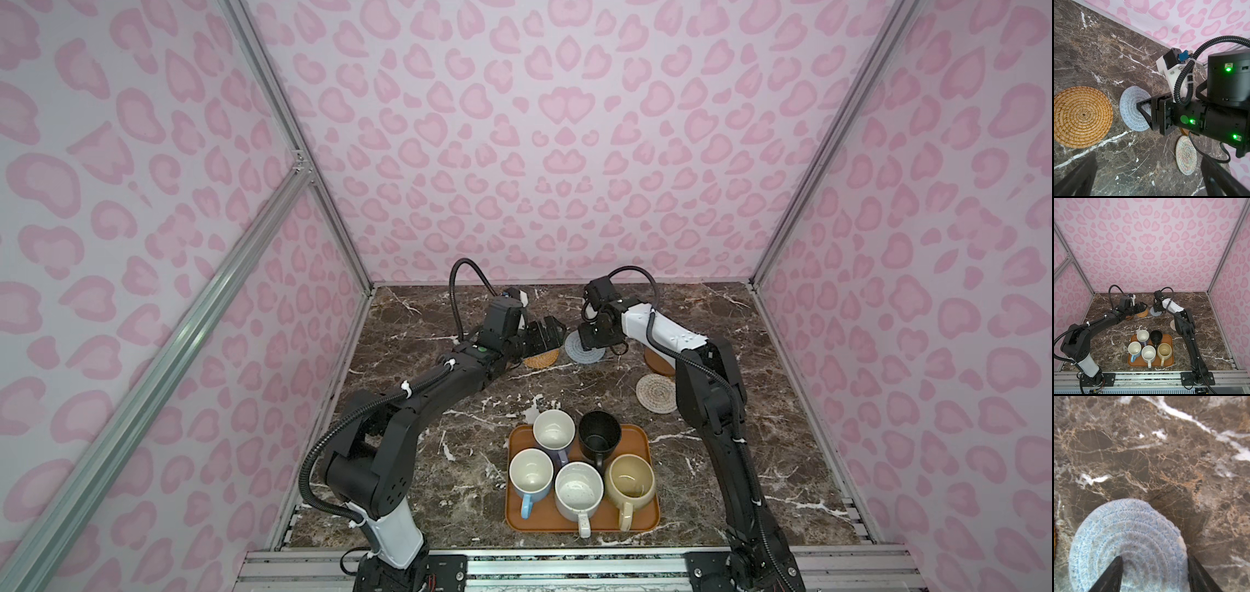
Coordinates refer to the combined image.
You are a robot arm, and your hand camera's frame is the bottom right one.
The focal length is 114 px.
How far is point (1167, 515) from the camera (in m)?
0.100
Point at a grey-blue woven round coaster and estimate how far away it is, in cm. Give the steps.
Location: (1130, 532)
Edges: (1070, 548), (1186, 548)
Apparent size = 1186 - 1070 = 116 px
Physical size ≈ 9.9 cm
Distance from the camera = focal length × physical size / apparent size = 114 × 9.9 / 116 = 9.7 cm
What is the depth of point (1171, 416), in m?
0.098
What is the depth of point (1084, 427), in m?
0.101
